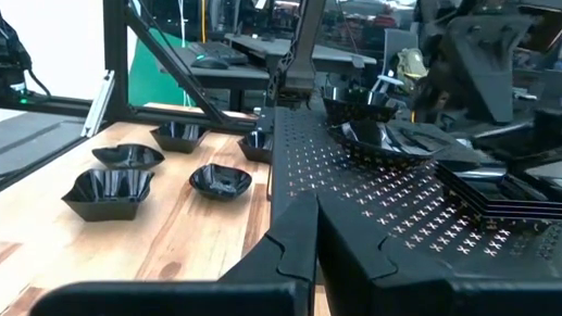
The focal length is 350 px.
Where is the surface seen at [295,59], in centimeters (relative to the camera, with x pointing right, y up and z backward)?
(2.8, 19.3, -67.9)

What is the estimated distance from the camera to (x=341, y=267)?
7.5 cm

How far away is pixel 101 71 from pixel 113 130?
131 millimetres

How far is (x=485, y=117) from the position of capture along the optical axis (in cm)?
24.8

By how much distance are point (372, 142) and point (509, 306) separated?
279 millimetres

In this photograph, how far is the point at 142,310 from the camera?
0.118ft

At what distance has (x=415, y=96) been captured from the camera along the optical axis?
0.329 m

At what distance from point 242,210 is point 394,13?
3173 millimetres

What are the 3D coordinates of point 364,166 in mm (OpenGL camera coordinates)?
(69, -7, -292)

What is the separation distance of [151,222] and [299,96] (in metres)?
0.418

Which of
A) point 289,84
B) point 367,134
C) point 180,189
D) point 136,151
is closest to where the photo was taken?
point 367,134

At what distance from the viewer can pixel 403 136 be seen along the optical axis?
313mm

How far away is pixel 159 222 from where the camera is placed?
0.430 meters

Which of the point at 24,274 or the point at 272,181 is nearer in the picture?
the point at 272,181

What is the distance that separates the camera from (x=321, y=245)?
90 millimetres

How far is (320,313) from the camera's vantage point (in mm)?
329

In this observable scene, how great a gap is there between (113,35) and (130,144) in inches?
10.46

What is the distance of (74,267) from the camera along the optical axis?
344 mm

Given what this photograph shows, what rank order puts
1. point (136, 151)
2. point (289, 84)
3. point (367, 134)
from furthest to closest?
point (289, 84), point (136, 151), point (367, 134)

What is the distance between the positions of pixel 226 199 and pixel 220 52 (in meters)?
1.009

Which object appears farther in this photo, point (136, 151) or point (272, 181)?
point (136, 151)

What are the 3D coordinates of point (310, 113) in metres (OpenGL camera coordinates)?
(0.037, 0.056, -0.441)

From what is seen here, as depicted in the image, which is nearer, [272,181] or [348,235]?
[348,235]
